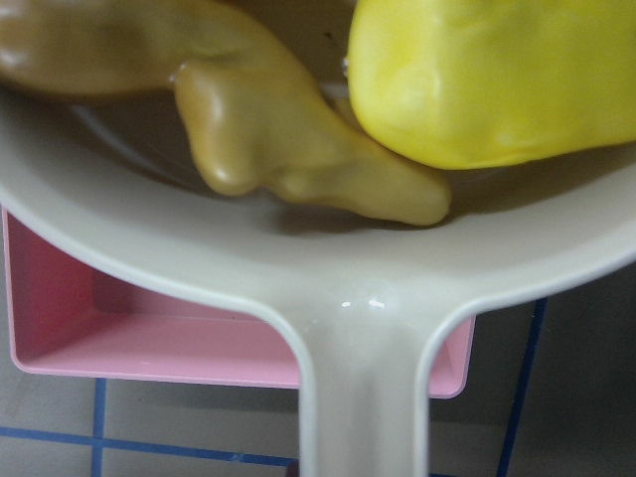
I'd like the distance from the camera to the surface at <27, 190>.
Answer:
Around 4.3 in.
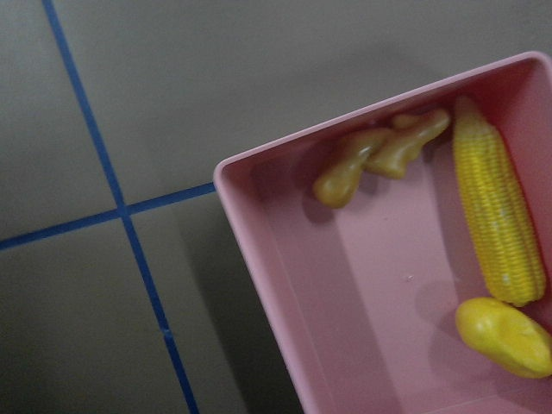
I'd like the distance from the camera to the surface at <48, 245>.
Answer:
Around 16.4 in.
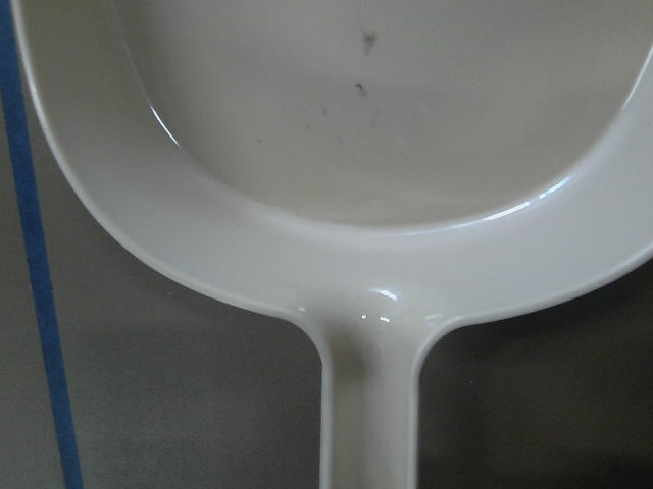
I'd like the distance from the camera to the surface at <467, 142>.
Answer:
Around 7.0 in.
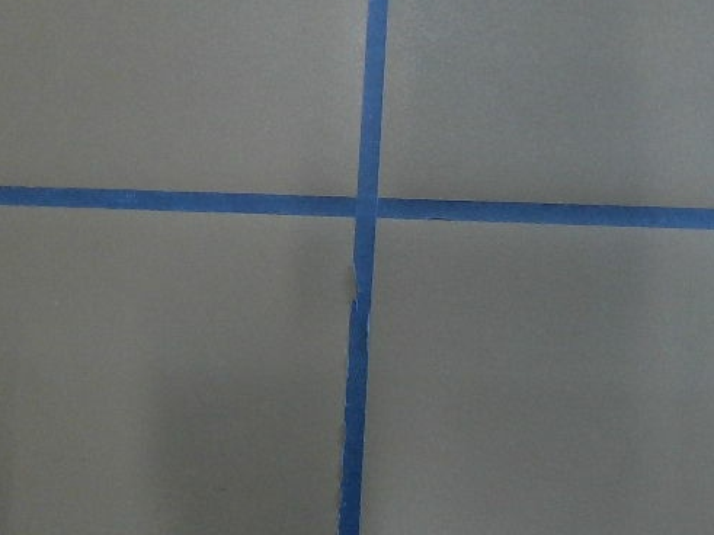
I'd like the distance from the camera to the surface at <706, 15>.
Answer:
Around 12.5 in.
